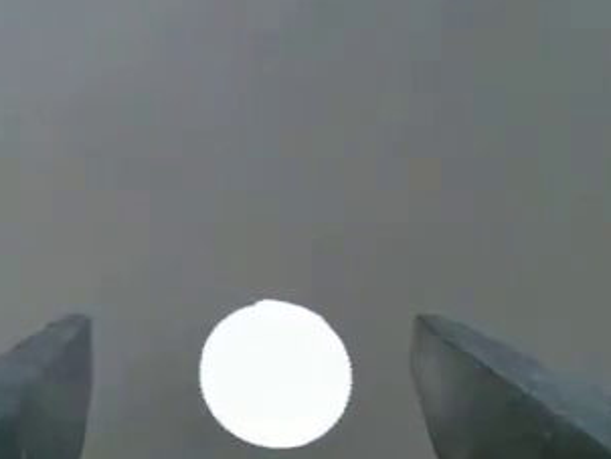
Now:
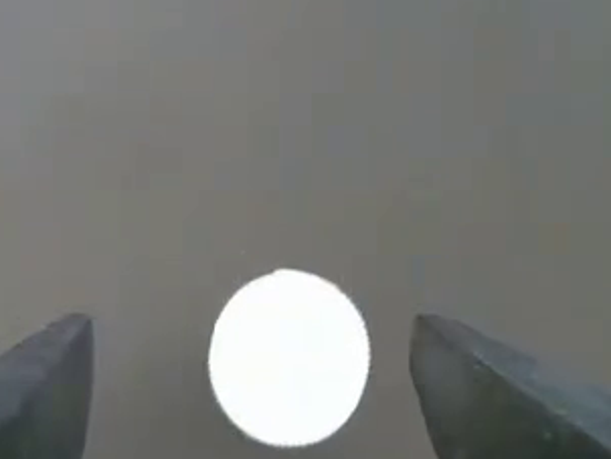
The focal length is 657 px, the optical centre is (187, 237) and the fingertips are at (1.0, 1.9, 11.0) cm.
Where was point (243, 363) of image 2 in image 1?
[234, 368]
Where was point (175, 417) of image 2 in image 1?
[170, 419]
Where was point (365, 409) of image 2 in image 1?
[356, 411]
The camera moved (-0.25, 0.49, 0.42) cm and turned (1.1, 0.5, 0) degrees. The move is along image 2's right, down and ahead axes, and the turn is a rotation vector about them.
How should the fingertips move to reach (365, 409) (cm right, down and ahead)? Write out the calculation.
In image 1: (356, 411)
Lens distortion: small
Without the rotation = (356, 411) rotated by (-1.1, -0.5, 0) degrees = (351, 424)
Disparity in y = 424 - 409 = 15 px
Pixels from centre = 424 - 237 = 187 px
Depth = (focal length × move down - pixels from centre × move ahead) / disparity = (657 × 0.49 - 187 × 0.42) / 15 = (321.93 - 78.54) / 15 = 243.39 / 15 = 16.2 cm
Right of the camera = (x - centre x) × depth / focal length = (365 - 187) × 16.2 / 657 = 4.4 cm
Down from the camera = (y - centre y) × depth / focal length = (409 - 237) × 16.2 / 657 = 4.2 cm
From the fingertips = (right, down, depth) - fingertips = (4.4, 4.2, 16.2) - (1.0, 1.9, 11.0) = (3.4, 2.3, 5.2) cm
Between the fingers? no
